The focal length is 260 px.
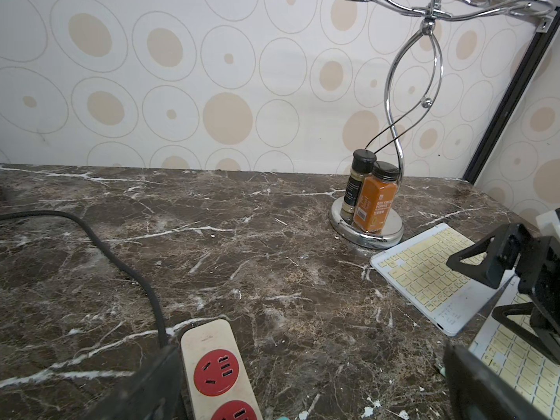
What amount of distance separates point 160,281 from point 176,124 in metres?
0.352

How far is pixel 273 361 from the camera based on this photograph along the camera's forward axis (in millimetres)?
276

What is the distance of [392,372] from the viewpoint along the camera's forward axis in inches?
10.74

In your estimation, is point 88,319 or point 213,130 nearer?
point 88,319

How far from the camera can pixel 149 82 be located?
0.538 m

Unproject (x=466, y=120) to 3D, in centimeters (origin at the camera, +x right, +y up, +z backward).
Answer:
(54.9, 24.8, -71.2)

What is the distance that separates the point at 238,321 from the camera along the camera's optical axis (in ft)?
1.022

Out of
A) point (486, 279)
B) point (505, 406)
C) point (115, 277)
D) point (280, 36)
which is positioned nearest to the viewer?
point (505, 406)

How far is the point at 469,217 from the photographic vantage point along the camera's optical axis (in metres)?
0.570

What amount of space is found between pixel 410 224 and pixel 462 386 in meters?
0.489

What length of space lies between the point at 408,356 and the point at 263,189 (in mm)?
385

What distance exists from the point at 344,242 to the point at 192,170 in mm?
357

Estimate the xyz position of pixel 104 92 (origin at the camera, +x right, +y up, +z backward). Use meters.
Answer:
(-0.322, 0.204, -0.534)

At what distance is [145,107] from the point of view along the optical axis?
55.9cm

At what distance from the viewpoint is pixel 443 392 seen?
0.258 metres

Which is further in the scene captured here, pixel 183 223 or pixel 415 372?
pixel 183 223

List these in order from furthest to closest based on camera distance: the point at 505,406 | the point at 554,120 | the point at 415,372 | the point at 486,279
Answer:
the point at 554,120, the point at 415,372, the point at 486,279, the point at 505,406

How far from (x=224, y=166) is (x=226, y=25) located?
26.9cm

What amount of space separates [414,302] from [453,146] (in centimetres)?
61.4

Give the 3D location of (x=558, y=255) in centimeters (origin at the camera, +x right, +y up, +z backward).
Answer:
(26.6, -4.1, -21.9)

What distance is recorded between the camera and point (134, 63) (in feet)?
1.702

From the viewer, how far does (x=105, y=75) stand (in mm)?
521

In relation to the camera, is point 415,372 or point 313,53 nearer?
point 415,372
